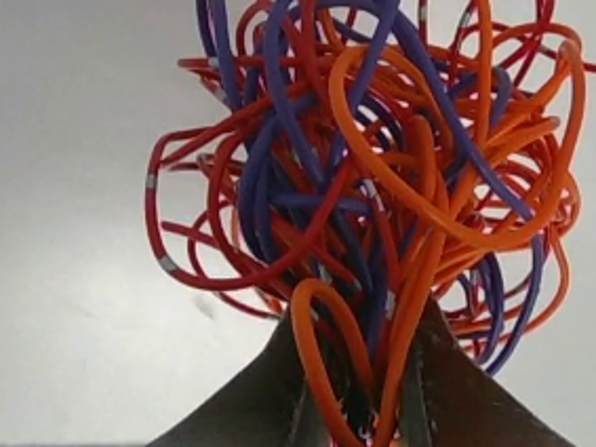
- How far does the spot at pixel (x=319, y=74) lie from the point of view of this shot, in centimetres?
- 12.9 cm
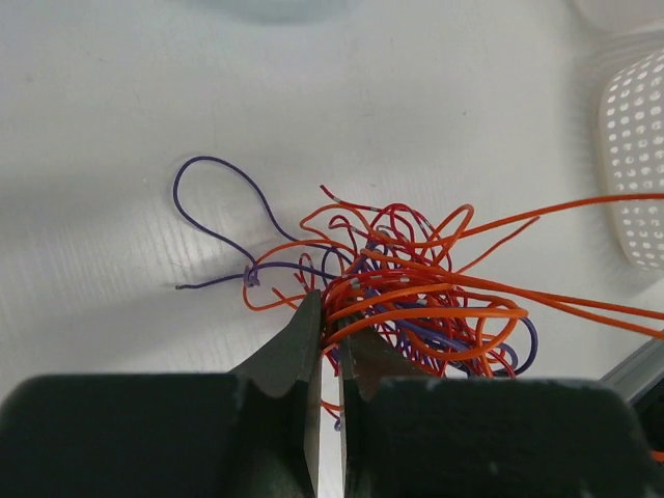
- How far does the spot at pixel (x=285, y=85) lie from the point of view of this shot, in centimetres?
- 22.8 cm
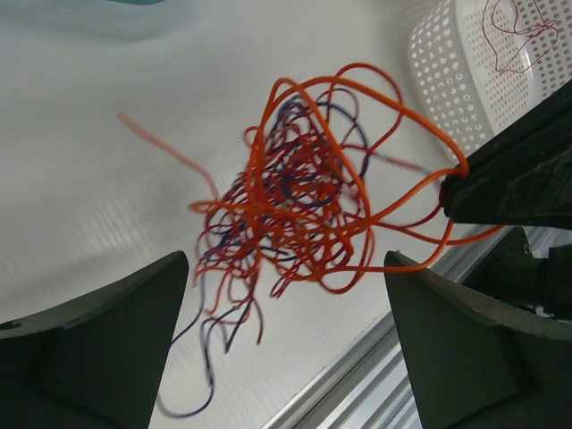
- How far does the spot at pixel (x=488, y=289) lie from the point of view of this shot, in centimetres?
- 47.0 cm
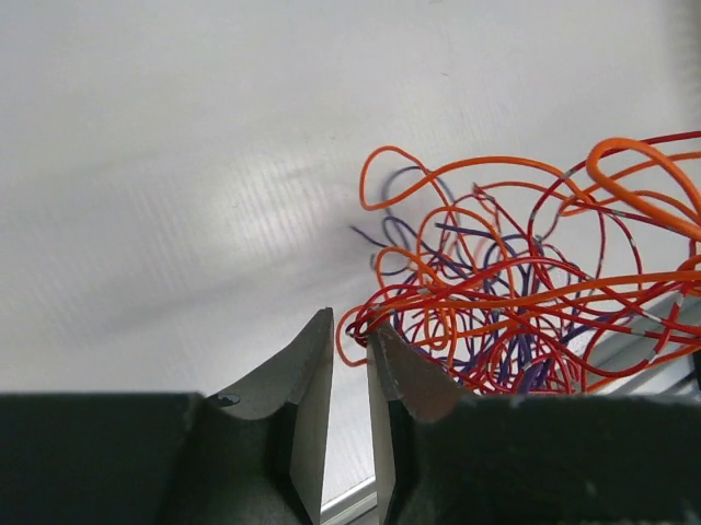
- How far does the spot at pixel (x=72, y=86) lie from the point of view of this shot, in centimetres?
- 20.3 cm
